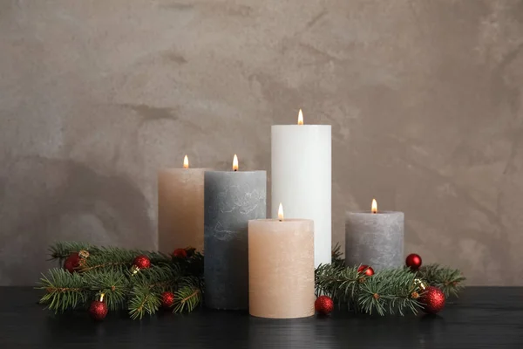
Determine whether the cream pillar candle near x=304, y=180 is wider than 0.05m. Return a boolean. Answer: True
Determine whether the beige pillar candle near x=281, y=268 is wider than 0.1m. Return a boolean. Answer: False
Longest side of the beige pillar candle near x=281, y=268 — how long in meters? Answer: I'd guess 0.12m.
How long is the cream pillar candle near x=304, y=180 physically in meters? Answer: Around 0.18m, longest side.
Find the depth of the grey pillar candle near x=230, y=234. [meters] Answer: I'd estimate 1.25m.
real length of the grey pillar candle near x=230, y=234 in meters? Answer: Looks like 0.15m.
